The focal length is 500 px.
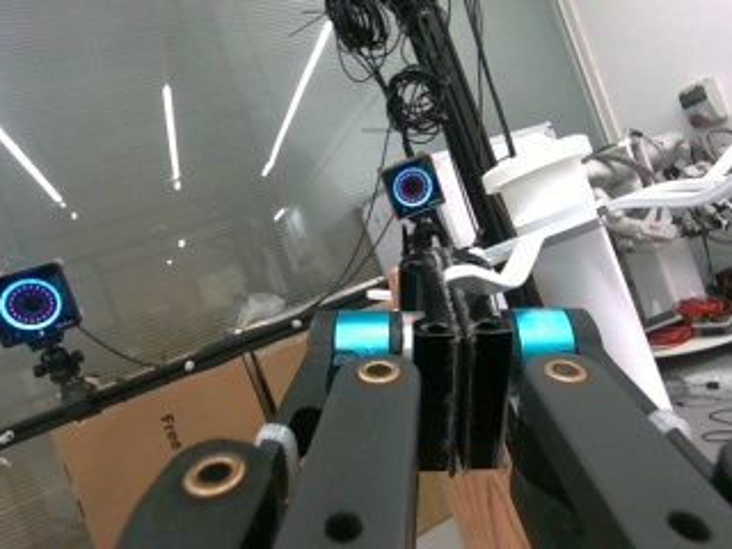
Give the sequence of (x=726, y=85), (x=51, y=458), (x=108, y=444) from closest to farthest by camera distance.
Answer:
(x=108, y=444) → (x=51, y=458) → (x=726, y=85)

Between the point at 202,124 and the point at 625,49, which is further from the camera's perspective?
the point at 625,49

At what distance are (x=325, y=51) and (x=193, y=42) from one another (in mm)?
783

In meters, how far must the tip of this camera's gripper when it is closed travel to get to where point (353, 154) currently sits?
3.104

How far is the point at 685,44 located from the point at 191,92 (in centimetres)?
298.1

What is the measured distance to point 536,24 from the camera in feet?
11.072

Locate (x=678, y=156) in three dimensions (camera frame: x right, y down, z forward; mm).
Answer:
(1884, -711, 2889)

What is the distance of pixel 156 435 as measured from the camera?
1.752 meters

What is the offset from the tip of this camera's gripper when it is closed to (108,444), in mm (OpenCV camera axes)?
(-875, 566, 1589)

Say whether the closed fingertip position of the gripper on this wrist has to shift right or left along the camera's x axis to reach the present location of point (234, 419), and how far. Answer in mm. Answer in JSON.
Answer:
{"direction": "left", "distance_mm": 493}

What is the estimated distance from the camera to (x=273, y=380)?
190.6 cm

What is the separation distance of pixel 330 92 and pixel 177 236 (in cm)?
128.4

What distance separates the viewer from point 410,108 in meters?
1.298

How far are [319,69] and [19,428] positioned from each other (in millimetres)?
2650

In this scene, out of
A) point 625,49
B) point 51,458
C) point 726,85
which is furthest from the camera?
point 625,49

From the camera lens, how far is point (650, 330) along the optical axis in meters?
2.643

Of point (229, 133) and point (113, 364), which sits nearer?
point (113, 364)

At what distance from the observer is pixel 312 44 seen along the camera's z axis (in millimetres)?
3110

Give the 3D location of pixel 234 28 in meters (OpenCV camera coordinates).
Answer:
(-0.776, -1.459, 2.968)

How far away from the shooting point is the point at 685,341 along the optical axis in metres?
2.515

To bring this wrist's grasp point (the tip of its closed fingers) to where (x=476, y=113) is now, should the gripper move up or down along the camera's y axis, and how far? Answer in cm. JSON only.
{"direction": "up", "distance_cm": 44.9}

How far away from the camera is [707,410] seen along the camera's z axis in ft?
6.738

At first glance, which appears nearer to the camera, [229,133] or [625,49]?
[229,133]

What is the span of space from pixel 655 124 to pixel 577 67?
2.238ft

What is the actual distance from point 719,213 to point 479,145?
1.981 m

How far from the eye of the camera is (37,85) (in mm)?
2611

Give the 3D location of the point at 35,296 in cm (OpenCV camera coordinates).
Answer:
(-60.9, 4.0, 94.2)
